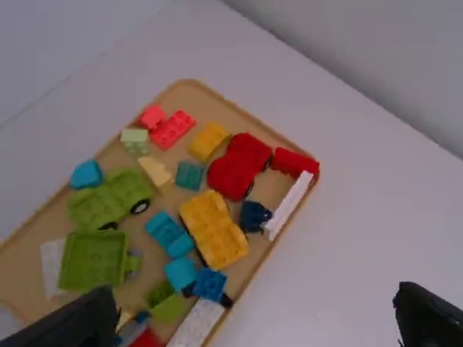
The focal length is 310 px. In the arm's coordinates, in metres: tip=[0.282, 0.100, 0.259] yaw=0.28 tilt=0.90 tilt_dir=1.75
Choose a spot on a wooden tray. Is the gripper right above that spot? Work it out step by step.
Wooden tray: at (268, 189)
Spot straight below the gripper: (226, 323)
Error right in the picture ≈ 0.053 m
Error up in the picture ≈ 0.175 m
Picture right, in the arm's axes = (cos(yaw), sin(yaw)) = (cos(0.28), sin(0.28)) = (0.961, 0.276)
Picture up, in the arm's axes = (-sin(yaw), cos(yaw)) = (-0.276, 0.961)
Move = error right · picture right + error up · picture up = 0.053 · (0.961, 0.276) + 0.175 · (-0.276, 0.961) = (0.003, 0.183) m
New position = tip + move = (0.282, 0.100) + (0.003, 0.183) = (0.285, 0.283) m
Length of the move = √(0.003² + 0.183²) = 0.183 m
Lined up (within 0.02 m)? 0.183 ≥ 0.02, so no
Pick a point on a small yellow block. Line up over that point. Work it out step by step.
Small yellow block: at (207, 140)
Spot straight below the gripper: (226, 323)
Error right in the picture ≈ -0.034 m
Error up in the picture ≈ 0.235 m
Picture right, in the arm's axes = (cos(yaw), sin(yaw)) = (cos(0.28), sin(0.28)) = (0.961, 0.276)
Picture up, in the arm's axes = (-sin(yaw), cos(yaw)) = (-0.276, 0.961)
Move = error right · picture right + error up · picture up = -0.034 · (0.961, 0.276) + 0.235 · (-0.276, 0.961) = (-0.098, 0.216) m
New position = tip + move = (0.282, 0.100) + (-0.098, 0.216) = (0.184, 0.316) m
Length of the move = √((-0.098)² + 0.216²) = 0.237 m
Lined up before moving (within 0.02 m)? 0.237 ≥ 0.02, so no
